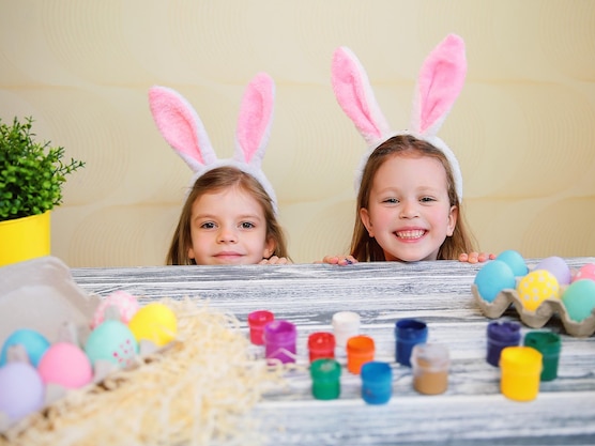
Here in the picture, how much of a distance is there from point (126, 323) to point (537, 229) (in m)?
1.57

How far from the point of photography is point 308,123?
1853 mm

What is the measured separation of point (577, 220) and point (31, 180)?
1.71 m

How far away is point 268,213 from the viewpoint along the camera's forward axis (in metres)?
1.55

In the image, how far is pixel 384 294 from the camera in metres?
1.02

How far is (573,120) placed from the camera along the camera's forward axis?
1.89 m

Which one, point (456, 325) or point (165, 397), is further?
point (456, 325)

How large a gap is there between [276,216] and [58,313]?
0.79 m

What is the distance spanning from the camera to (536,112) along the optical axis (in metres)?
1.88

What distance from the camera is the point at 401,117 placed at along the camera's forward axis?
6.08ft

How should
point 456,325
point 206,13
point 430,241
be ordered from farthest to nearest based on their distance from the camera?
point 206,13 → point 430,241 → point 456,325

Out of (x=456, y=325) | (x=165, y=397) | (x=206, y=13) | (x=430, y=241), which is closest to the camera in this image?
(x=165, y=397)

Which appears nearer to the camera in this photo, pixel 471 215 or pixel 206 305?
pixel 206 305

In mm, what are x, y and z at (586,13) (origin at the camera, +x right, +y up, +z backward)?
(917, 665, -1826)

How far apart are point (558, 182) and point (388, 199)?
0.86m

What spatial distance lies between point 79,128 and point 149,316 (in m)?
1.20

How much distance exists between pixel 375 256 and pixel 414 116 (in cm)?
46

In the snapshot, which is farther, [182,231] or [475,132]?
[475,132]

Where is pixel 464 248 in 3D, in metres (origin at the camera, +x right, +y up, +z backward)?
(0.47, -0.07, -1.61)

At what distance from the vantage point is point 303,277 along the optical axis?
1.14m

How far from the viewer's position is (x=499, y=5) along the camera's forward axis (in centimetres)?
181

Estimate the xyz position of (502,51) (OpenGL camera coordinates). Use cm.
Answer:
(65, 54, -183)

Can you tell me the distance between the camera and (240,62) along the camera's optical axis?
70.8 inches
